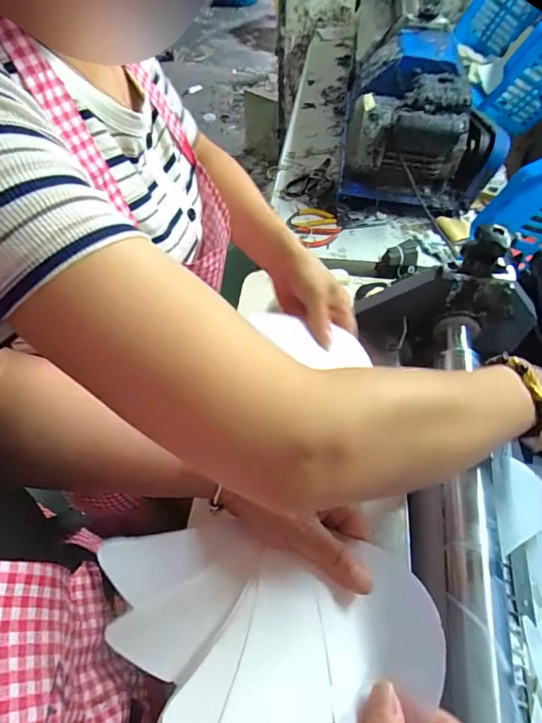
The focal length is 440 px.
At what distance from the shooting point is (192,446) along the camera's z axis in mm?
206

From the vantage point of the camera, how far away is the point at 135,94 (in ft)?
1.24

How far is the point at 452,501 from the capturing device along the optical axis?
36.9 centimetres

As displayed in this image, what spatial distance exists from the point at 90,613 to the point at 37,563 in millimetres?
104

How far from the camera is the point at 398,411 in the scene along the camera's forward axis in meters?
0.22

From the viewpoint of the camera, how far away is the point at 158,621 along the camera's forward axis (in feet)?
0.92

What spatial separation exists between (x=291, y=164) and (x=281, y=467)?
39.33 inches

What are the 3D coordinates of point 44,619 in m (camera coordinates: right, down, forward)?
(-0.105, 0.119, 0.202)

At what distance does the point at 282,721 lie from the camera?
245mm

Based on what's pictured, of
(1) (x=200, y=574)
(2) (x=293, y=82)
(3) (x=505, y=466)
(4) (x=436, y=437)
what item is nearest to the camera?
(4) (x=436, y=437)

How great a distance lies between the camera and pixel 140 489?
333 mm

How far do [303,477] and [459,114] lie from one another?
839 millimetres

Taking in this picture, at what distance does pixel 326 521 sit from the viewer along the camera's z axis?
1.038ft

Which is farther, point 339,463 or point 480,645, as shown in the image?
point 480,645

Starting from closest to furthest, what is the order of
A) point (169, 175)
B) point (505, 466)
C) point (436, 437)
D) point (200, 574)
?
point (436, 437) < point (200, 574) < point (169, 175) < point (505, 466)

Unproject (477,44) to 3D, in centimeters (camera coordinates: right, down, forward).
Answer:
(68.8, -105.4, 145.2)

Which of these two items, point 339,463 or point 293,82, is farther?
point 293,82

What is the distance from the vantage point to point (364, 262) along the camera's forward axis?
0.85m

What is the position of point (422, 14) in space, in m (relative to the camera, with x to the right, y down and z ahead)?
(0.311, -0.714, 0.899)

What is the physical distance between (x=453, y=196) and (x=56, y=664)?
37.59 inches

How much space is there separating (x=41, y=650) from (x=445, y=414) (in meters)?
0.22

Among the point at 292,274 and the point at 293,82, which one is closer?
the point at 292,274

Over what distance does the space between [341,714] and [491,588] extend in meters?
0.15
